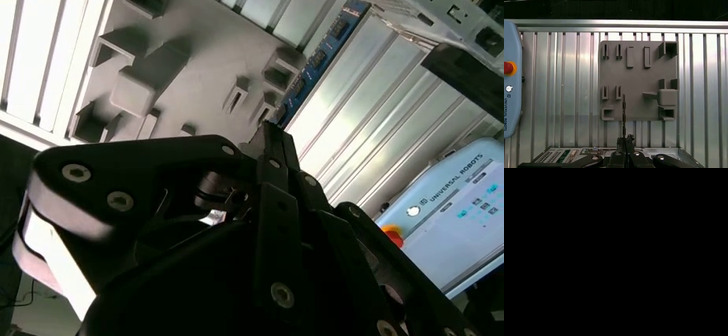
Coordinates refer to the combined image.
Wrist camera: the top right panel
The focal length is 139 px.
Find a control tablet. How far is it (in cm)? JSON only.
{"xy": [511, 101], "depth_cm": 33.7}
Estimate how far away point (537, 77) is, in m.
0.380
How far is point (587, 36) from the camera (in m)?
0.386
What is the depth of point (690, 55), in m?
0.390
